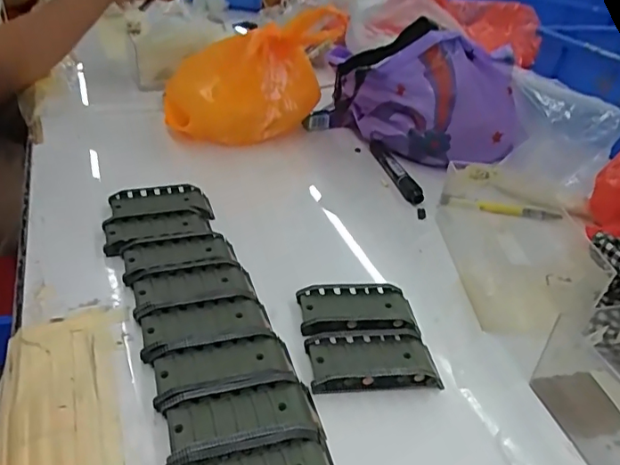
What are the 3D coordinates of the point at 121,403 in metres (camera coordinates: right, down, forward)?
(-0.123, 0.112, 0.343)

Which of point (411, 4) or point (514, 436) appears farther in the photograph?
point (411, 4)

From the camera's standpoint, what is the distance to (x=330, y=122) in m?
0.745

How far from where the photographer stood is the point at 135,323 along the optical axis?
1.319 feet

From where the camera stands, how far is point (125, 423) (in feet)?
1.089

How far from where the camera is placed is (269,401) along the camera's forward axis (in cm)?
34.3

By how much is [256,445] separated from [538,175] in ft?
1.521

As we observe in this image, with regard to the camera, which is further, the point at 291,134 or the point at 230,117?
the point at 291,134

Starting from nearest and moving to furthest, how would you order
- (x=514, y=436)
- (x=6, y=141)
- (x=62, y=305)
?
(x=514, y=436) → (x=62, y=305) → (x=6, y=141)

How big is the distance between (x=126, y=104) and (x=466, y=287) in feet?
1.709

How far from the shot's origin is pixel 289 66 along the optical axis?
0.652 m

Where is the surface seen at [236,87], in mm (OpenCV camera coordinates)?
(-88, -174, 629)

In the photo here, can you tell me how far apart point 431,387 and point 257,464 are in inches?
5.60

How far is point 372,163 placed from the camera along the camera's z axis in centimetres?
66.6

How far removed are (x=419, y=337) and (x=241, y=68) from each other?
0.382 m

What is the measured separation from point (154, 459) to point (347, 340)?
0.515 feet

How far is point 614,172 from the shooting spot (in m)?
0.558

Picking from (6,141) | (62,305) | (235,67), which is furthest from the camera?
(6,141)

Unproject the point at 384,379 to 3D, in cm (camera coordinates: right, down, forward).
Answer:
(5.3, 10.4, 37.1)

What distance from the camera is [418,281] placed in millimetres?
500

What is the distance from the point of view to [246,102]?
63.5 centimetres

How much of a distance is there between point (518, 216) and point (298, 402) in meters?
0.380
